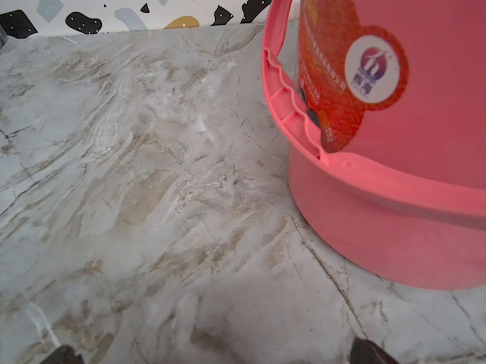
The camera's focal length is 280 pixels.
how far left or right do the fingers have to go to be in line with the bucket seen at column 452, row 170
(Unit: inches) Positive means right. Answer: 2.9
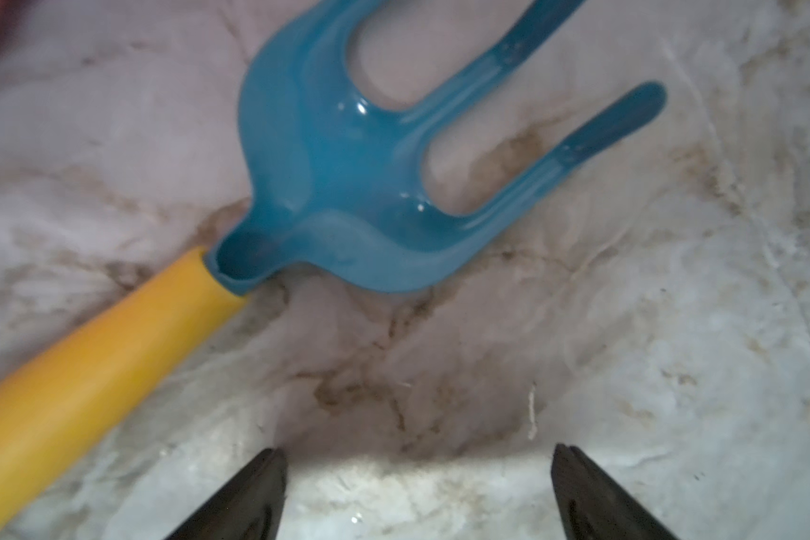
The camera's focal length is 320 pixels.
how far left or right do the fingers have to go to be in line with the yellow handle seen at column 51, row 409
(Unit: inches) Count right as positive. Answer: -3.2
